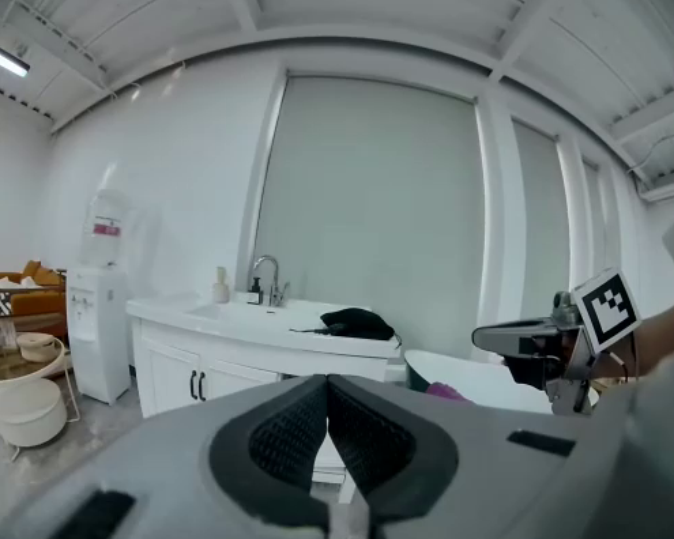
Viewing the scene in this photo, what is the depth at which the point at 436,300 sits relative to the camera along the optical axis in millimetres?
1260

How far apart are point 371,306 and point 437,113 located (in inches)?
63.44

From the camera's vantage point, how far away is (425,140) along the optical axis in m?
1.330

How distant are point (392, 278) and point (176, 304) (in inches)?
45.92

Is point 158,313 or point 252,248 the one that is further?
point 252,248

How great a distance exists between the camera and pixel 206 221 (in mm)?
1090

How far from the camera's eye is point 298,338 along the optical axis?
1.967 ft

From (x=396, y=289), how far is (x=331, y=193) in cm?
72.9

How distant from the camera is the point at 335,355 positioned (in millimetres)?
608

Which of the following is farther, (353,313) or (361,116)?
(361,116)

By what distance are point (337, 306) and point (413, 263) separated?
56.5 cm

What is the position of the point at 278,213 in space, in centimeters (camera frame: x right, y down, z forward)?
(-36.9, -36.2, 125.1)

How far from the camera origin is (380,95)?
1346mm

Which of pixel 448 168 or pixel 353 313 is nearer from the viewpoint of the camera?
pixel 353 313

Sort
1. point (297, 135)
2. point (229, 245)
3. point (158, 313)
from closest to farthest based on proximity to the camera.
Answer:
point (158, 313), point (229, 245), point (297, 135)

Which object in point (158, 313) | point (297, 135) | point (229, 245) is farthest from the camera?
point (297, 135)

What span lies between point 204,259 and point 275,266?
1.552ft

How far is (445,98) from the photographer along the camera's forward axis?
1373mm

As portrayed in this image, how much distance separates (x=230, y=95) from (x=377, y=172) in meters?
1.230

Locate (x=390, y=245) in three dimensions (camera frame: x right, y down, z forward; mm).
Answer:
(332, -149, 1267)

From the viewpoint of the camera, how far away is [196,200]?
1096mm

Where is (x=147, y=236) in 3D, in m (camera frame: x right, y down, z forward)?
(-1.287, -0.238, 1.079)

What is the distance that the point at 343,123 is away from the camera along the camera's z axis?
131.5cm
